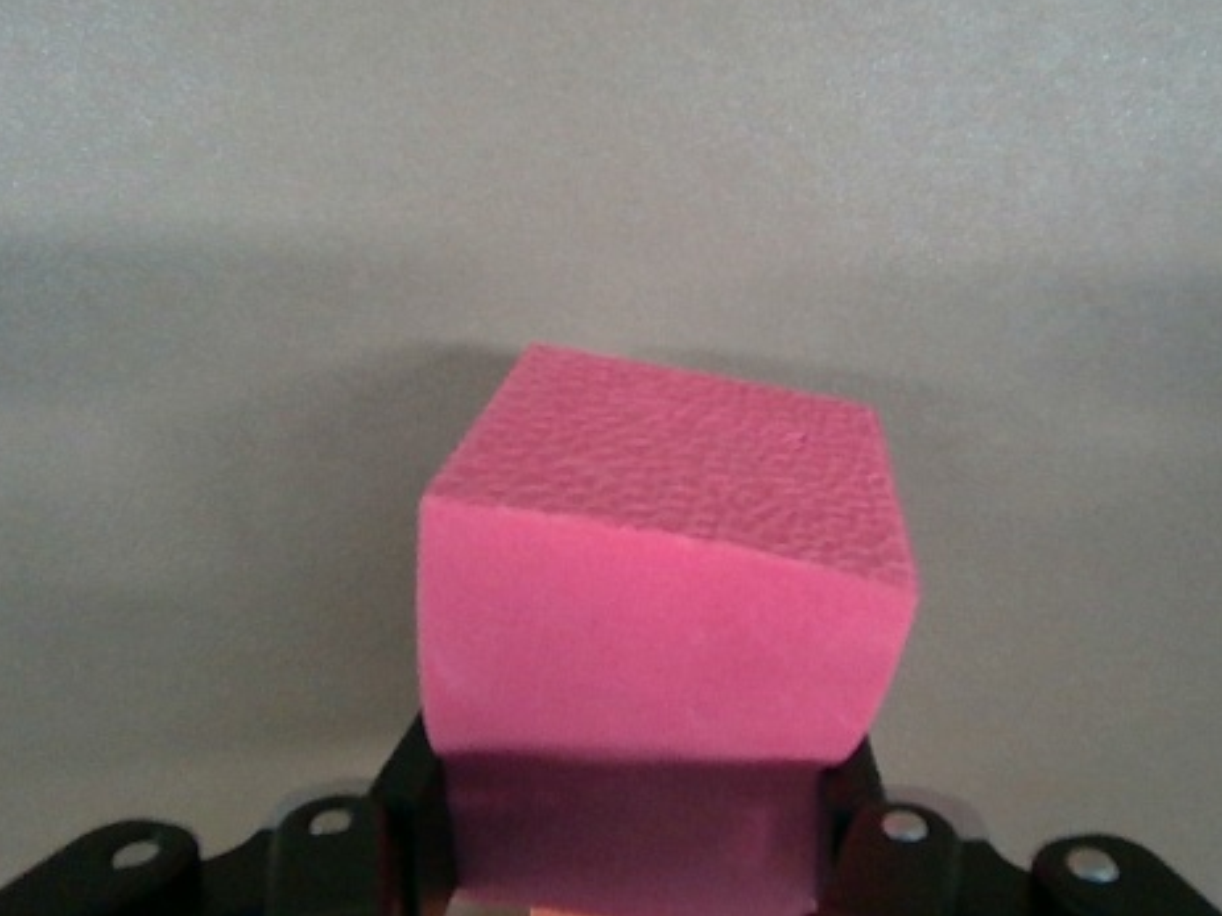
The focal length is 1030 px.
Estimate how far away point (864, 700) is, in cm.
12.8
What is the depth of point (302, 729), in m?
0.220
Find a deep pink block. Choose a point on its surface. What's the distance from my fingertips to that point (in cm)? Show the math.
Where the fingertips would meet: pixel (643, 767), depth ≈ 16.4 cm
Deep pink block: pixel (666, 568), depth ≈ 12.3 cm
Ahead = object depth - fingertip depth = 12.3 - 16.4 = -4.1 cm
Right of the fingertips ≈ 0.5 cm
Down from the fingertips ≈ -4.0 cm
Total distance = √(ahead² + right² + down²) = √((-4.1)² + 0.5² + (-4.0)²) = 5.7 cm
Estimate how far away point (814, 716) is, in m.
0.129
